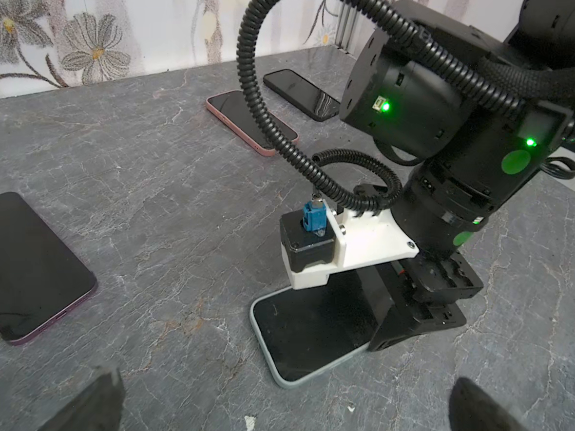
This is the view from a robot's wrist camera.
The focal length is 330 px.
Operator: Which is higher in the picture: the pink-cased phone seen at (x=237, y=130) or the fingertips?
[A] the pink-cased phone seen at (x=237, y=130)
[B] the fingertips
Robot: [A]
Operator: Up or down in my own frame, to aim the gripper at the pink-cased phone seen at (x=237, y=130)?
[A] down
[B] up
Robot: [A]
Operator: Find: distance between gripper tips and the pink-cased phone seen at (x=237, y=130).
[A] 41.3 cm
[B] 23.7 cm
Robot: [A]
